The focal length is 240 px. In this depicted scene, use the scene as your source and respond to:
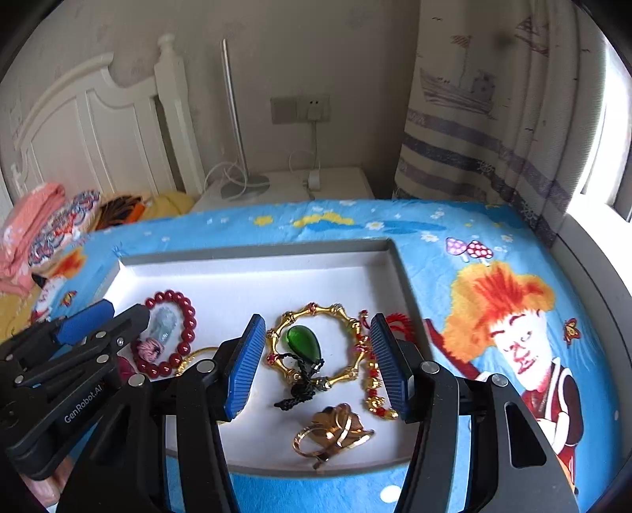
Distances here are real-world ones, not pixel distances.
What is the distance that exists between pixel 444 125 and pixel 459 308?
1.256 ft

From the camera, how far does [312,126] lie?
0.670 meters

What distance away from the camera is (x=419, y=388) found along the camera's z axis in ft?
0.230

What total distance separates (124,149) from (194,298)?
0.837 meters

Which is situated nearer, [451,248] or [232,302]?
[232,302]

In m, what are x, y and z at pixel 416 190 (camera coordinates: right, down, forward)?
(0.211, -0.149, 0.475)

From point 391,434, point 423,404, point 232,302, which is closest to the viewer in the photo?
point 423,404

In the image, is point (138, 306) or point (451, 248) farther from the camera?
point (451, 248)

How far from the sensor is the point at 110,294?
0.188 metres

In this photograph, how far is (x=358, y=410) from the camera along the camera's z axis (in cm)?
13.0

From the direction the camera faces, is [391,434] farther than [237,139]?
No

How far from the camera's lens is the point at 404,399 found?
6.7cm

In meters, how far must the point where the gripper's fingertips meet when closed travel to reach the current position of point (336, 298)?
0.070

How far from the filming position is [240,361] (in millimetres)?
82

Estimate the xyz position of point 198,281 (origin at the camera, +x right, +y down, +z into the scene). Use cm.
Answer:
(-11.6, 2.1, 21.7)

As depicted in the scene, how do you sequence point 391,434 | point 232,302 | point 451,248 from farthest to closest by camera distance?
point 451,248, point 232,302, point 391,434

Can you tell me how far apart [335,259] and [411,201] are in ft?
0.543

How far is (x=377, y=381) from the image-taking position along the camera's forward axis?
0.456 ft

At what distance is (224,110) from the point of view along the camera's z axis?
0.618 meters

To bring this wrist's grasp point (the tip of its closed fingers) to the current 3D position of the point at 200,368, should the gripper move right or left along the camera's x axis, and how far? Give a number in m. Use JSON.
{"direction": "left", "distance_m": 0.042}

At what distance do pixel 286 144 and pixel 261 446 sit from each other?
76.8 centimetres

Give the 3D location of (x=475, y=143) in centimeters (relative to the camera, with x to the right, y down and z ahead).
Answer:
(31.7, -23.5, 37.0)

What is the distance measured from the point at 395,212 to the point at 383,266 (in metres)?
0.107

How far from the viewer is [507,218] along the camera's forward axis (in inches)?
11.08

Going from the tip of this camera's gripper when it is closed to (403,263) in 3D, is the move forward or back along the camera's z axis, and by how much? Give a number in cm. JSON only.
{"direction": "forward", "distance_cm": 5.0}

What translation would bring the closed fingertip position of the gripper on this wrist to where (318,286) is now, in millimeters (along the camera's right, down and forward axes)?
(0, -14, 78)

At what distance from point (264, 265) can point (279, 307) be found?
0.045 meters
